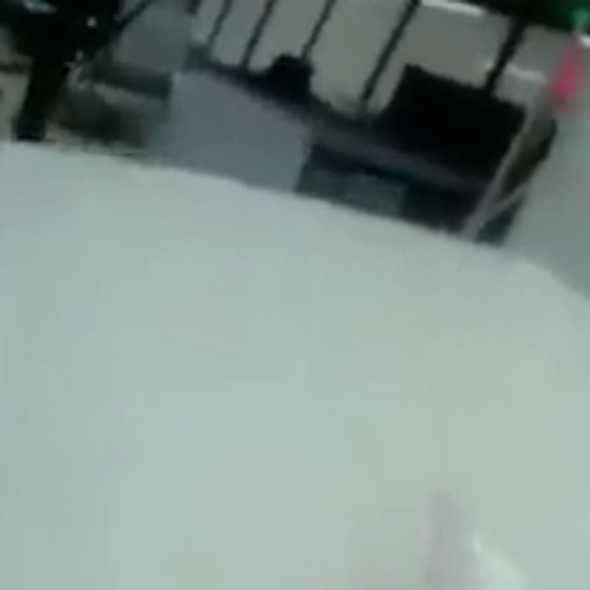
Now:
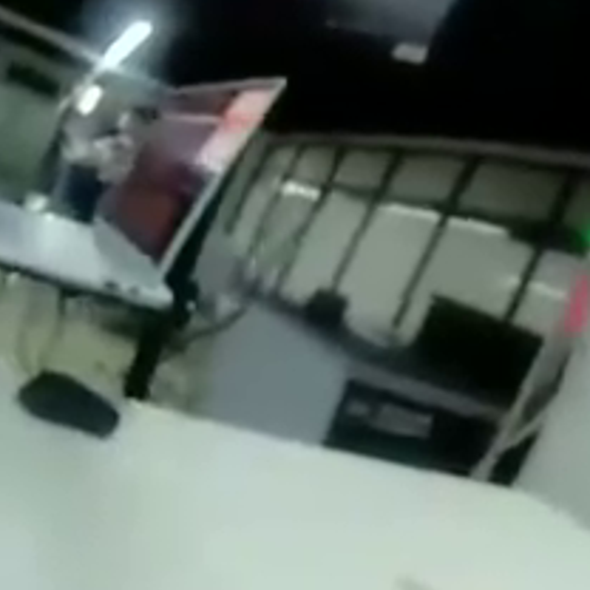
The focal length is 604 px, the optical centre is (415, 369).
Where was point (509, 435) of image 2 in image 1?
[491, 202]
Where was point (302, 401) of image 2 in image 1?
[263, 164]
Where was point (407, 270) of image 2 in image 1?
[377, 44]
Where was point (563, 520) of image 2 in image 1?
[566, 289]
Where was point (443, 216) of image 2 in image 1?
out of view
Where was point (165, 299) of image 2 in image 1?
out of view
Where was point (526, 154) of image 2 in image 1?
out of view
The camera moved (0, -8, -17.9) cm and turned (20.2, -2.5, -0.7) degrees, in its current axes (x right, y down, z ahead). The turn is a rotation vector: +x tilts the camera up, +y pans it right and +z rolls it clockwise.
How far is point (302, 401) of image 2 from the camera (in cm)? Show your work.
Same point in image 1: (263, 164)
Lens distortion: too large to triangulate
Depth ≈ 228.9 cm
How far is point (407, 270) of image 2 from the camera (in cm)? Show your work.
Same point in image 1: (377, 44)
Lens distortion: too large to triangulate
Depth ≈ 466.6 cm
